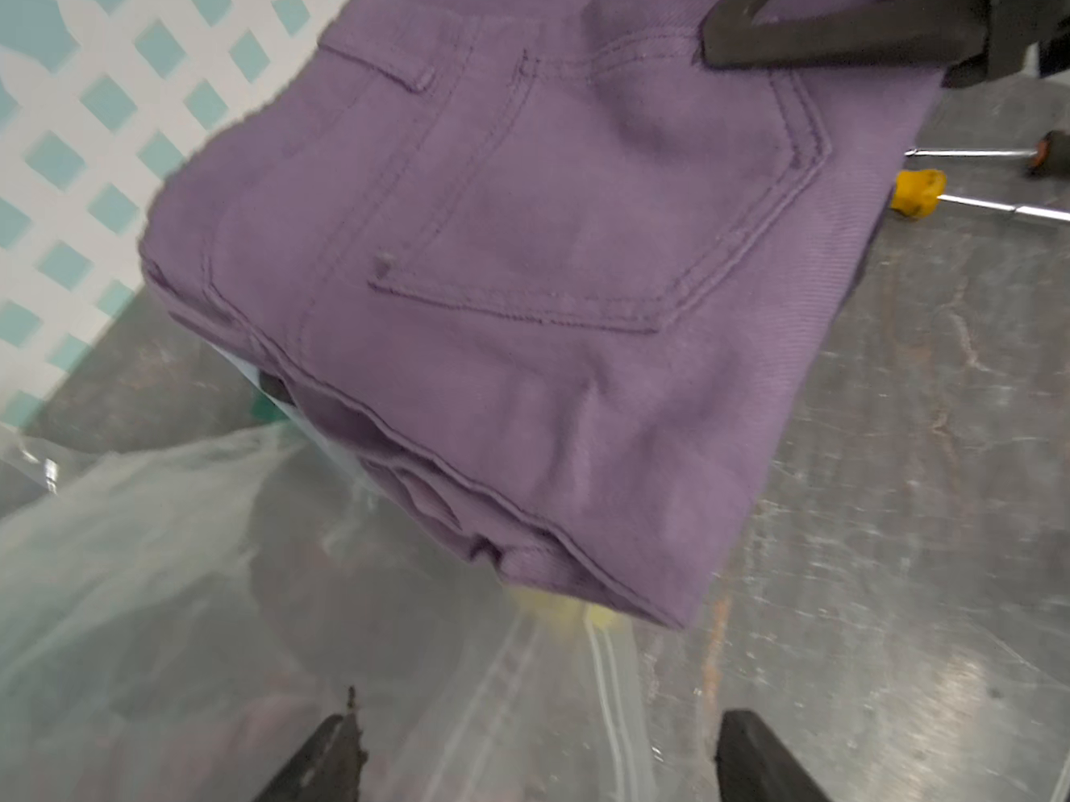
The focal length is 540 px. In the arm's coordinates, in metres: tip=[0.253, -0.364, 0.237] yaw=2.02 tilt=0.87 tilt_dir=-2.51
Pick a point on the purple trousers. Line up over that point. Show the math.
Purple trousers: pixel (530, 234)
Going straight down, the gripper lands at: (610, 701)
Offset right in the image ≈ -0.008 m
Offset up in the image ≈ 0.148 m
Image right, in the arm's axes = (cos(yaw), sin(yaw)) = (cos(2.02), sin(2.02)) = (-0.434, 0.901)
Image up, in the arm's axes = (-sin(yaw), cos(yaw)) = (-0.901, -0.434)
Move = offset right × image right + offset up × image up = -0.008 × (-0.434, 0.901) + 0.148 × (-0.901, -0.434) = (-0.130, -0.071) m
New position = tip + move = (0.253, -0.364) + (-0.130, -0.071) = (0.123, -0.435) m
Length of the move = √((-0.130)² + (-0.071)²) = 0.148 m
Already lined up (within 0.02 m)? 0.148 ≥ 0.02, so no
